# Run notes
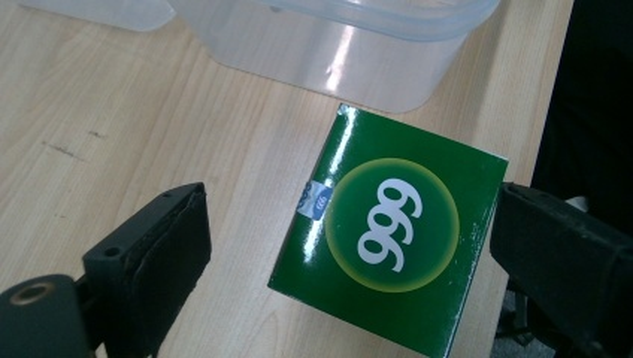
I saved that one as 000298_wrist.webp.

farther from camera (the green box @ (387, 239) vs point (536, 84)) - Point (536, 84).
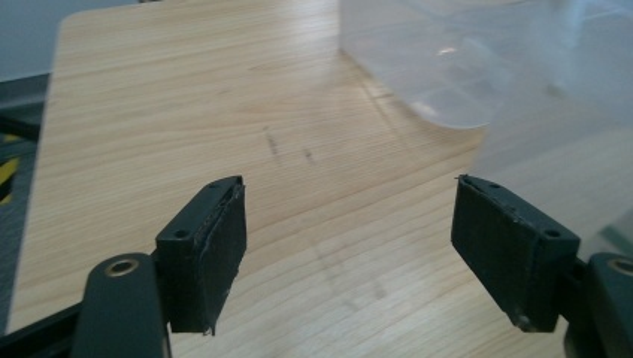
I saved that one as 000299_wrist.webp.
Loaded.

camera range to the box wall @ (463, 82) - 11 inches.
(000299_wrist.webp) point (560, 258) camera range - 3 inches.
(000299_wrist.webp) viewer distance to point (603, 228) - 5 inches.
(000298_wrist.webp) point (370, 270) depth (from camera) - 5 inches.
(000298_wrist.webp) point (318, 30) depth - 6 inches.
